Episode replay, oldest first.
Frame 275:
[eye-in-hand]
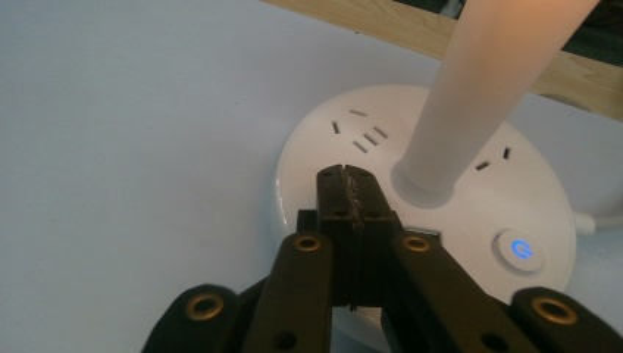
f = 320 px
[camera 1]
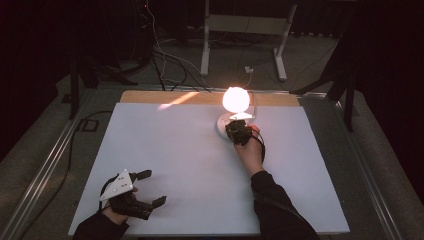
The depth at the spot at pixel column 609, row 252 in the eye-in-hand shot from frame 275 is 0.145 m.
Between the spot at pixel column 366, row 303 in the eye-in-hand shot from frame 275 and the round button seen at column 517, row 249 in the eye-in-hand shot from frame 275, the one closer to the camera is the spot at pixel column 366, row 303 in the eye-in-hand shot from frame 275.
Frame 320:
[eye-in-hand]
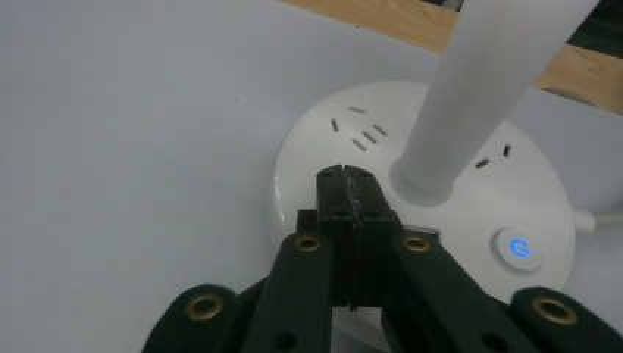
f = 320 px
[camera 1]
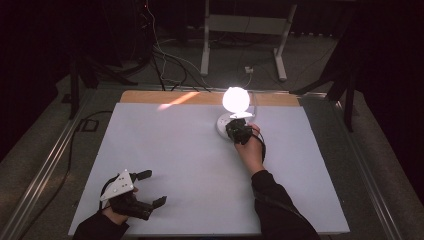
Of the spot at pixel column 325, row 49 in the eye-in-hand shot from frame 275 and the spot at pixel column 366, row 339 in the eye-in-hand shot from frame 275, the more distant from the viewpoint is the spot at pixel column 325, row 49 in the eye-in-hand shot from frame 275.
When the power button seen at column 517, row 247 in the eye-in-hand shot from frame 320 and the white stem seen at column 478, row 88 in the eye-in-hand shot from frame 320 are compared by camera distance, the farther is the power button.
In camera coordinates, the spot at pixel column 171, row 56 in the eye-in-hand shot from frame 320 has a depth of 0.206 m.
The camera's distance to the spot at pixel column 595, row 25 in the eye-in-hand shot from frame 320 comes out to 1.455 m.
